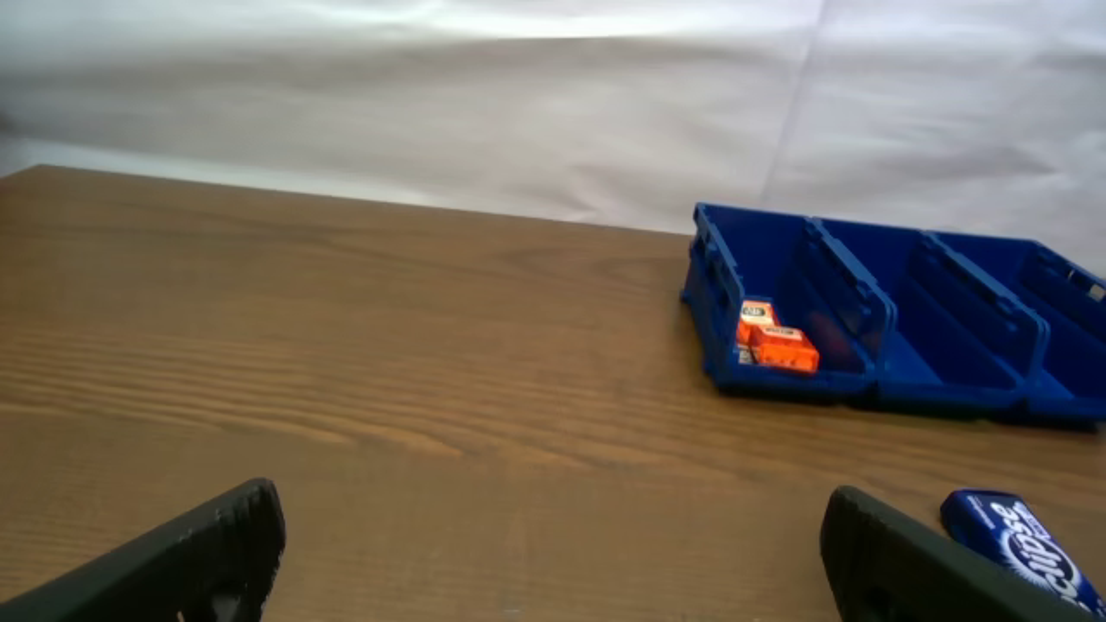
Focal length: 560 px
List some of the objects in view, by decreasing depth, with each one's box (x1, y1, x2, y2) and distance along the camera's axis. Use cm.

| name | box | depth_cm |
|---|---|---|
| small orange box | [738, 299, 778, 346] | 45.1 |
| blue plastic bin | [683, 204, 893, 399] | 43.9 |
| blue plastic bin | [940, 233, 1106, 422] | 42.4 |
| blue plastic bin | [823, 219, 1049, 413] | 40.7 |
| small orange box | [750, 325, 819, 373] | 37.2 |
| blue candy package | [940, 489, 1106, 617] | 28.2 |

